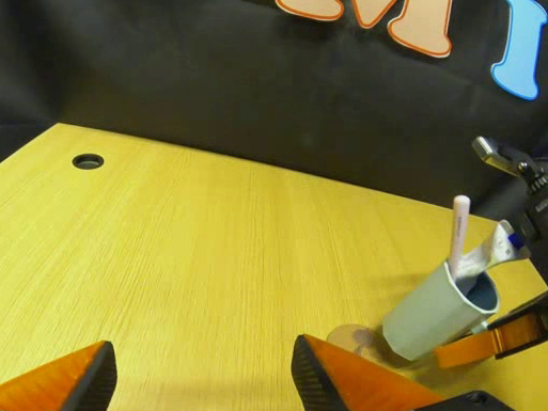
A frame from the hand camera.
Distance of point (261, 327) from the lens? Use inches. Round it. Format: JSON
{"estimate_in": 13}
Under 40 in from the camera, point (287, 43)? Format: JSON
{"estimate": true}
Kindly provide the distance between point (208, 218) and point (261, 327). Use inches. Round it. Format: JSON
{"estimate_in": 8}
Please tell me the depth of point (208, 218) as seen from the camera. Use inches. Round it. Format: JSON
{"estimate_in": 18}
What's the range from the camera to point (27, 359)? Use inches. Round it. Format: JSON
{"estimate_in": 8}
